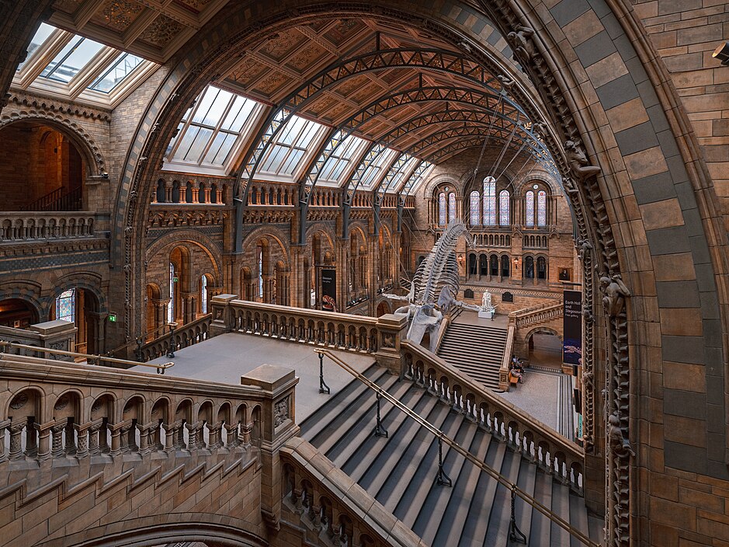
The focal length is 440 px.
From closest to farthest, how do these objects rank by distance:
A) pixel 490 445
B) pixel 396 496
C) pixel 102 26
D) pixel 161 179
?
pixel 396 496 → pixel 490 445 → pixel 102 26 → pixel 161 179

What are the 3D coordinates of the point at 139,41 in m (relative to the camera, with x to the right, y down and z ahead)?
(-6.14, -6.33, 12.08)

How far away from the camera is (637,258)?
11.2 ft

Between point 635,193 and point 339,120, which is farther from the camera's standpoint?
point 339,120

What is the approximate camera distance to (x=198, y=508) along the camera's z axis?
4.45 meters

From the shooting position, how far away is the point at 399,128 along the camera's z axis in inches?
979

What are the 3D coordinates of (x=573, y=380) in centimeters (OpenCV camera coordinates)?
(974, 497, 2023)

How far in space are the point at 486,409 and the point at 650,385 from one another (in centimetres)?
454

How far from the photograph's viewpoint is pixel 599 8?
3453 mm

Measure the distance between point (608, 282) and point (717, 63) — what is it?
177 centimetres

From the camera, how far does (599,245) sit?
378 cm

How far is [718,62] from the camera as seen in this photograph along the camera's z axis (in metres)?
3.15

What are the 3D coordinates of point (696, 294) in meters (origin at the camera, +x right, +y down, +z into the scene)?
(2.50, 0.15, 3.25)

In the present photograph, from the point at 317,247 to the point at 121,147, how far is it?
44.0 ft

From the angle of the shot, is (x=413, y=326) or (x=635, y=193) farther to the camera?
(x=413, y=326)

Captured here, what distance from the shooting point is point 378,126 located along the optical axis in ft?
76.5

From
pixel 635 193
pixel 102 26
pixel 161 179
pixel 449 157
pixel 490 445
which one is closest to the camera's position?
pixel 635 193

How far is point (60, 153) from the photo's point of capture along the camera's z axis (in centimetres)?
1583

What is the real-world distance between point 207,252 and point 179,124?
190 inches

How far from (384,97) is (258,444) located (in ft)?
57.2

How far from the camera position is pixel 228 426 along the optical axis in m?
4.79

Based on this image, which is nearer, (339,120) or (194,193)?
(194,193)

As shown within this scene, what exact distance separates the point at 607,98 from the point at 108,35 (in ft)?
40.0
